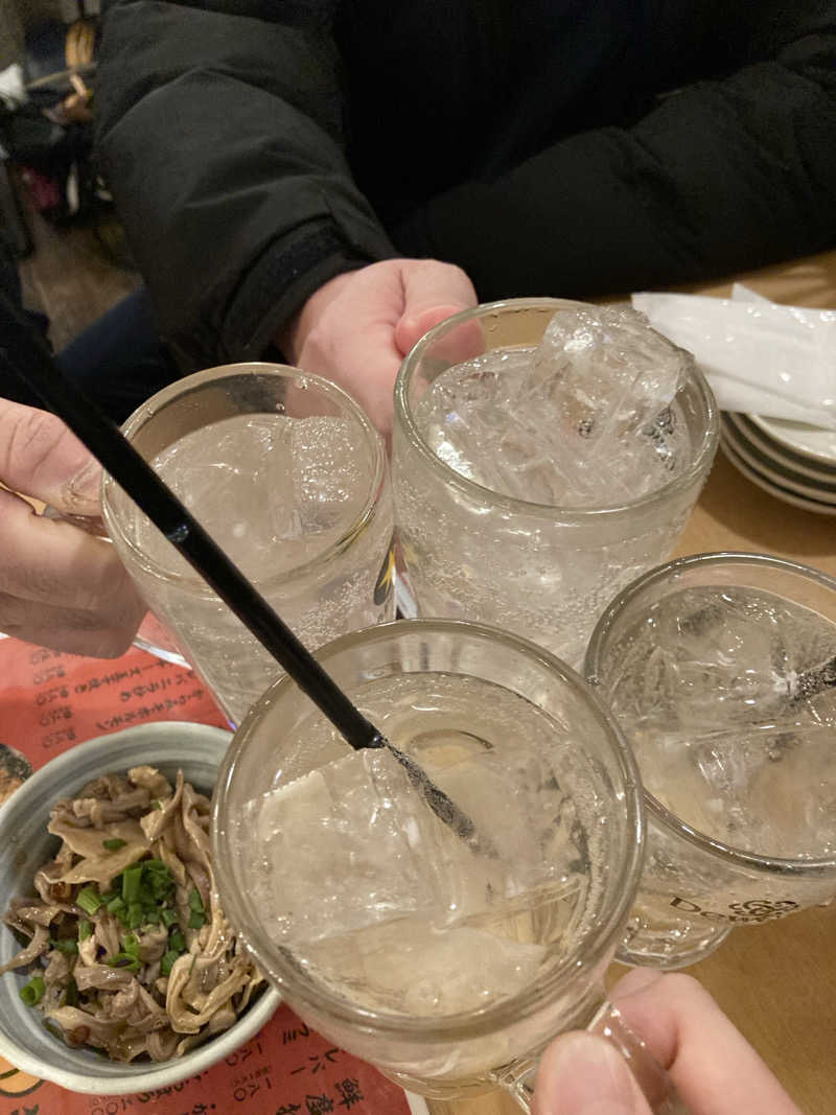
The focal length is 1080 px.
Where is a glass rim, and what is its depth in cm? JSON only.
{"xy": [495, 1011], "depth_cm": 19.4}
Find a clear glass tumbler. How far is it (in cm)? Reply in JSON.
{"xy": [523, 535], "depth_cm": 27.5}
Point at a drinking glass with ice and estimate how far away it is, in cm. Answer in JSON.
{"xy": [543, 463], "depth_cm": 30.2}
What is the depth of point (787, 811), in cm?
26.6
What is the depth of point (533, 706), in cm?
24.5
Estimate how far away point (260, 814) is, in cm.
22.3
